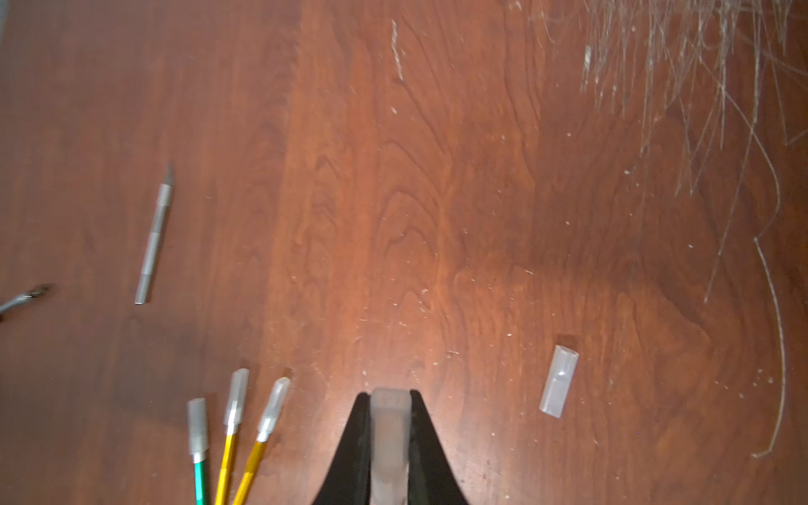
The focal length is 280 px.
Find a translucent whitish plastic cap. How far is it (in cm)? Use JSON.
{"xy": [565, 356], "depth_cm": 18.1}
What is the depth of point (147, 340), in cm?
28.0
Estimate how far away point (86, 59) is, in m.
0.352
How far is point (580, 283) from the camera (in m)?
0.190
